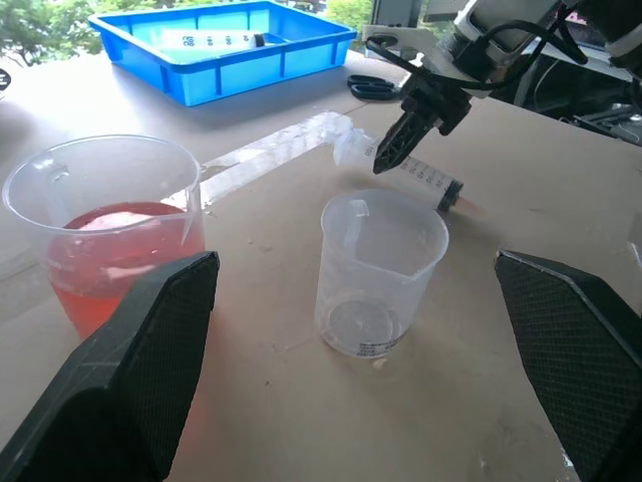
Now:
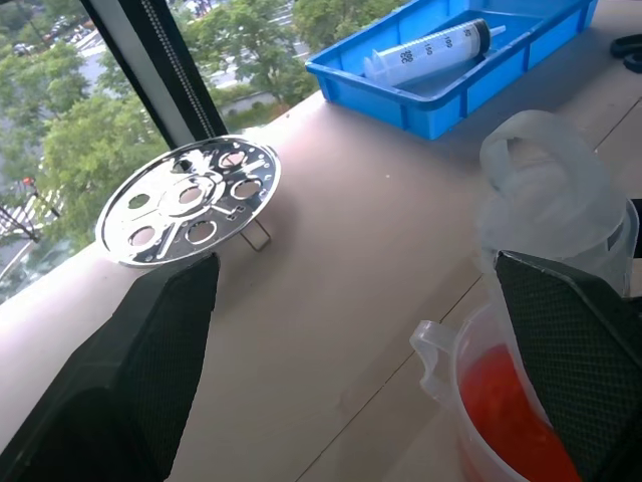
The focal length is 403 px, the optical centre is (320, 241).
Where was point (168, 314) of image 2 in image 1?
on the gripper
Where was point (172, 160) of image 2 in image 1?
out of view
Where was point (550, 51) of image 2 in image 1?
[308, 71]
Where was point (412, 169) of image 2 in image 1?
[159, 121]
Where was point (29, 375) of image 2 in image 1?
out of view
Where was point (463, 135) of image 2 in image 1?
[215, 107]
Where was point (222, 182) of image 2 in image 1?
out of view
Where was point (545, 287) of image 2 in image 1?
on the gripper
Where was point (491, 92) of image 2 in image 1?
[250, 84]
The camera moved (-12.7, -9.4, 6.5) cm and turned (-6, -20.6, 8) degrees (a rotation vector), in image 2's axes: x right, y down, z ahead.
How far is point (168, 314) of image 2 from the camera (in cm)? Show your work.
In image 1: it moves with the camera, so can't triangulate
Depth by eye ≈ 7.0 cm
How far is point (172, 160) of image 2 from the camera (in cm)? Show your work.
In image 1: out of view, so can't triangulate
Depth by eye ≈ 44.0 cm
